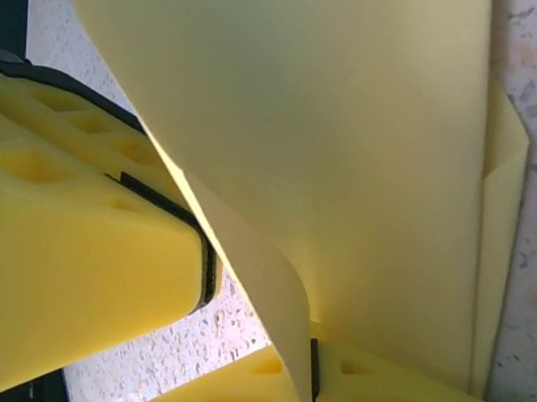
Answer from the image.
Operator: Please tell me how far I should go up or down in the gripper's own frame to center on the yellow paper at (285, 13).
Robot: It's 5.8cm up.
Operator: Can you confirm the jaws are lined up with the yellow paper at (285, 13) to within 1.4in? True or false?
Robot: false
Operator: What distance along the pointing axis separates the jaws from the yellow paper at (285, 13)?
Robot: I'd say 2.8cm.
